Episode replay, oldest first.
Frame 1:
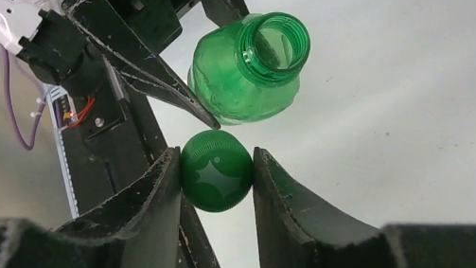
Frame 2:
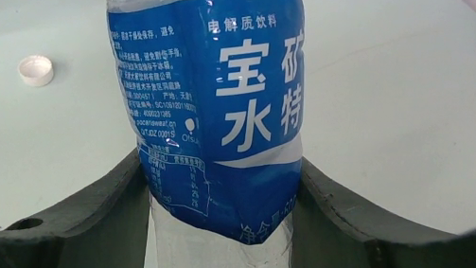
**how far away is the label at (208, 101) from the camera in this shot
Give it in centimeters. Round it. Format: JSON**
{"value_cm": 9}

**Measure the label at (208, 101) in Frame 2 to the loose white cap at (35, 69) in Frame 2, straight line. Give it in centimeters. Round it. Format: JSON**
{"value_cm": 34}

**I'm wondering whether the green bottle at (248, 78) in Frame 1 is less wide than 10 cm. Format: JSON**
{"value": true}

